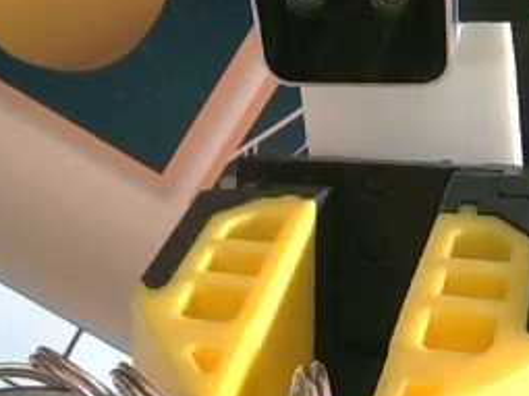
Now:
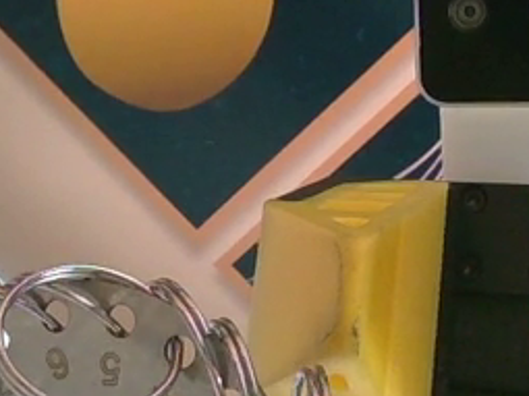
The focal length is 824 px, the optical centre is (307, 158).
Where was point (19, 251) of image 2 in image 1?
out of view
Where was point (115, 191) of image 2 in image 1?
[72, 159]
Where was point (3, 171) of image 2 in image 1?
out of view
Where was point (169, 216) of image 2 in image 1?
[130, 169]
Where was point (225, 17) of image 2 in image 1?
out of view
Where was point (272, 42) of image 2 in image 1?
out of view
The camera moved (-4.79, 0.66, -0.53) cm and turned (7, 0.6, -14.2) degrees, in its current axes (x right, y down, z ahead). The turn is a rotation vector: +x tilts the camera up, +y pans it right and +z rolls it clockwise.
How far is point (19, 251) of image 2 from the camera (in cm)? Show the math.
Same point in image 1: out of view, so can't triangulate
Depth by eye ≈ 70.7 cm
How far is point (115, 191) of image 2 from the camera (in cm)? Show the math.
Same point in image 1: (72, 159)
Lens distortion: small
Without the rotation = (72, 159) rotated by (-7, -0.6, 14.2) degrees = (56, 200)
Parallax in x = 56 - 115 = -59 px
Pixels from centre = 56 - 307 = -251 px
Depth = (focal length · move right - pixels from centre · move ahead) / parallax = (824 · (-4.79) - (-251) · (-0.53)) / (-59) = (-3946.96 - 133.03) / (-59) = -4079.99 / (-59) = 69.2 cm
